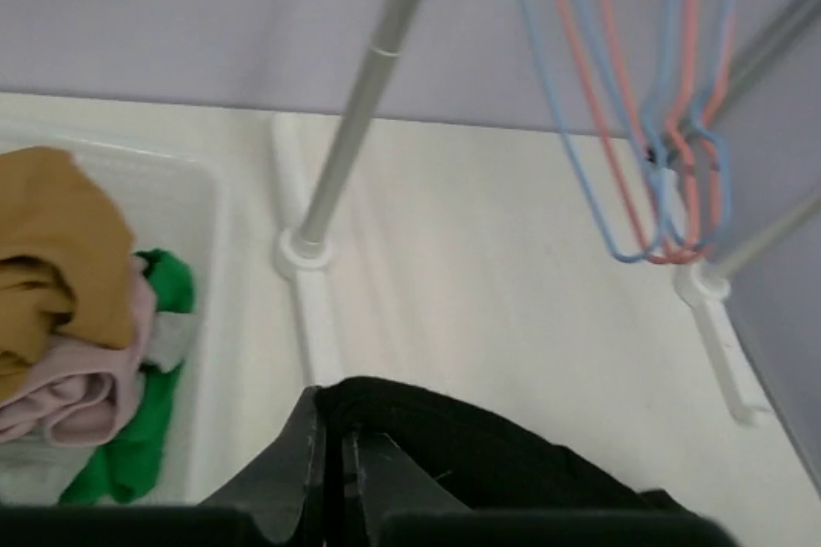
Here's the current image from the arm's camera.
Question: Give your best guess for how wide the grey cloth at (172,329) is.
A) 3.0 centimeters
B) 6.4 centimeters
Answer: A)

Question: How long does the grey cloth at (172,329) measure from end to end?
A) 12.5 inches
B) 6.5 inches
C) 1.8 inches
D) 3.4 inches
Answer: C)

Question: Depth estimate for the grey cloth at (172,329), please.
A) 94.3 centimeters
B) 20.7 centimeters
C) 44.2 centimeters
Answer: C)

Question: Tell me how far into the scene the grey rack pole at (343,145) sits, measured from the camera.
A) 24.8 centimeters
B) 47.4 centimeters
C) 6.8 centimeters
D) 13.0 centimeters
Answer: B)

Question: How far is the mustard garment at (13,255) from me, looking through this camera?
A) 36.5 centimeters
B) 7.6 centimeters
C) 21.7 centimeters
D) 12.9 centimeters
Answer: A)

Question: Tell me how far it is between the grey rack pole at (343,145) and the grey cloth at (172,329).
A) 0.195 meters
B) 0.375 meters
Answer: A)

